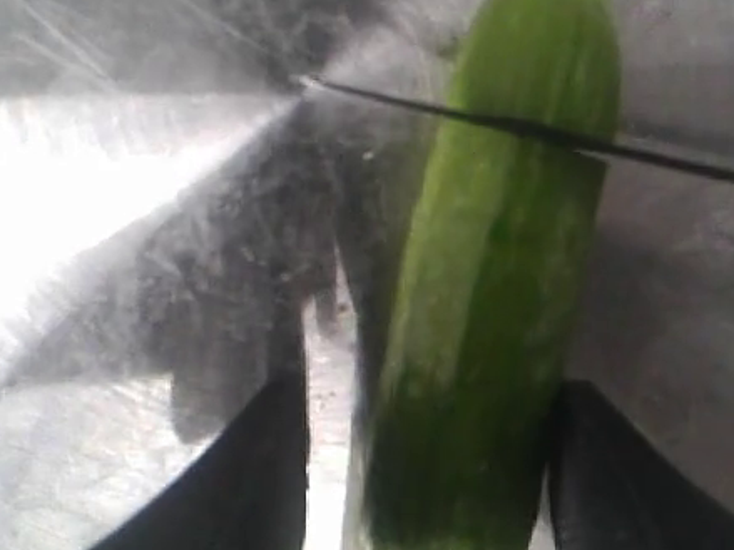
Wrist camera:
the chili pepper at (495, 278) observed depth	10.0 centimetres
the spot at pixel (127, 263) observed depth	11.4 centimetres
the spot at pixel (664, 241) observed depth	11.7 centimetres
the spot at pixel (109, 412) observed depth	11.9 centimetres
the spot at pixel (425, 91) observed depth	11.0 centimetres
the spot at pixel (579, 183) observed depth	10.1 centimetres
